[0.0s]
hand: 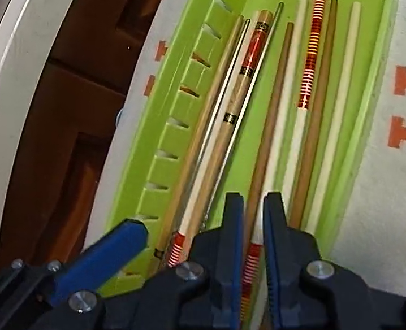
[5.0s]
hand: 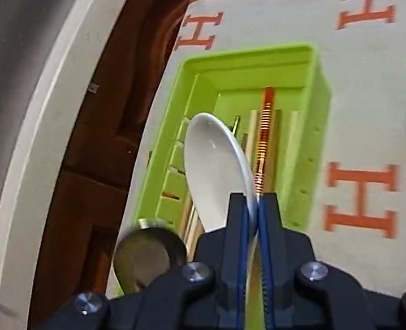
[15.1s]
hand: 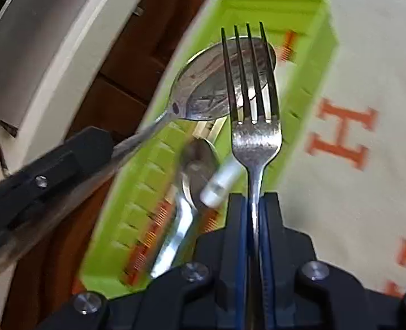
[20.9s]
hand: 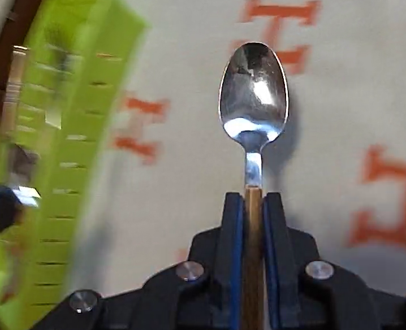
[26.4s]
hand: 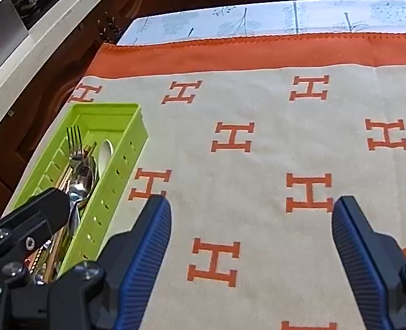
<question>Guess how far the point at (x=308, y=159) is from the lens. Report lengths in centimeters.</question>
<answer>34.6 cm, roughly.</answer>
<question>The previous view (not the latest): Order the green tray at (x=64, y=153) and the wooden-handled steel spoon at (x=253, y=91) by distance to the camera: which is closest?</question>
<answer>Pretty sure it's the wooden-handled steel spoon.</answer>
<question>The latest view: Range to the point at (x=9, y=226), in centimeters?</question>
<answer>Roughly 12.3 cm from the viewpoint.</answer>
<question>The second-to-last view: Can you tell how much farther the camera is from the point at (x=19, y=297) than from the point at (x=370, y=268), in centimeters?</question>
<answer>Approximately 9.7 cm.</answer>
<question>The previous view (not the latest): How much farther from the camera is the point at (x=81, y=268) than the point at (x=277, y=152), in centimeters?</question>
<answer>Depth difference is 8.8 cm.</answer>
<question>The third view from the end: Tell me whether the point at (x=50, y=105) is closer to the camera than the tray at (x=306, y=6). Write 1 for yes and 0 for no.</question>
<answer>0</answer>
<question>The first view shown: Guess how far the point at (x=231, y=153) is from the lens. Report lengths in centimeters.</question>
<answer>Its depth is about 20.4 cm.</answer>
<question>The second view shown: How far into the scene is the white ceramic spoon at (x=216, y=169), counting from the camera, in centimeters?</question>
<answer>It's 14.0 cm away.</answer>
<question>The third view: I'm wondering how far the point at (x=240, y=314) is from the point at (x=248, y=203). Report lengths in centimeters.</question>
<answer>~5.0 cm</answer>
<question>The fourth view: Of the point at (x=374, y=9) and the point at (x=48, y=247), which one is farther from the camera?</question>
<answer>I think the point at (x=48, y=247).</answer>
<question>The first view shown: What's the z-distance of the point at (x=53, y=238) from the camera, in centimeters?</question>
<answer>I'd say 33.8 cm.</answer>
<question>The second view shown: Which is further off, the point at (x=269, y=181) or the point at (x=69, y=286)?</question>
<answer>That would be the point at (x=69, y=286).</answer>
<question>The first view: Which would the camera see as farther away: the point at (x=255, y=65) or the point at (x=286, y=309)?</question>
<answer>The point at (x=255, y=65) is further away.</answer>
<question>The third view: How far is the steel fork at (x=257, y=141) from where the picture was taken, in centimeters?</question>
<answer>It's 13.3 cm away.</answer>
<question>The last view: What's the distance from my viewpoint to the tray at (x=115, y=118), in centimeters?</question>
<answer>That's 43.9 cm.</answer>
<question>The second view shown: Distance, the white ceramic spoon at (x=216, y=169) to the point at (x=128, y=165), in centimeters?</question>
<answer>Roughly 29.1 cm.</answer>
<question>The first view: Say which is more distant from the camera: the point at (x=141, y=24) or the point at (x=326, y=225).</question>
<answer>The point at (x=141, y=24) sits farther back.</answer>
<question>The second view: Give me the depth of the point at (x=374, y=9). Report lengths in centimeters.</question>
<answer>I'd say 21.5 cm.</answer>
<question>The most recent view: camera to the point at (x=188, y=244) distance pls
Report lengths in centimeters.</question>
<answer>Around 33.0 cm.</answer>
